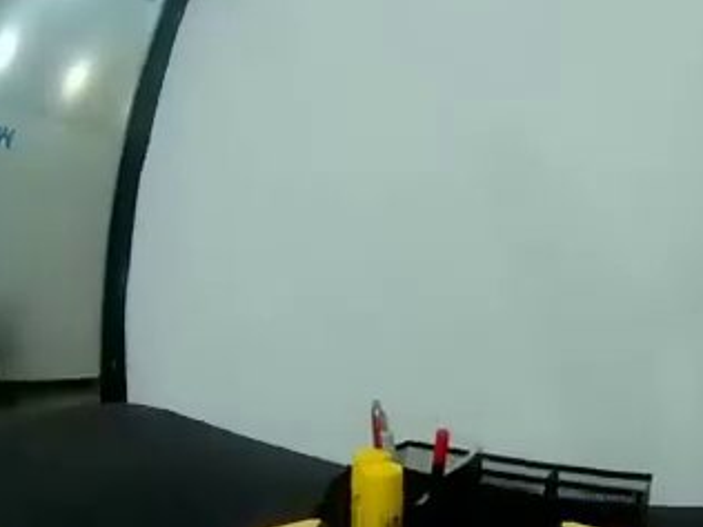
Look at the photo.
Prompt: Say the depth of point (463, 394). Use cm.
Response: 56cm

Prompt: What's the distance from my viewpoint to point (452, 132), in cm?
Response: 61cm

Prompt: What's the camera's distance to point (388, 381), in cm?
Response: 62cm

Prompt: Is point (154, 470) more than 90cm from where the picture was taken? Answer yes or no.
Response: No

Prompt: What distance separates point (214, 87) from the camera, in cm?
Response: 92cm

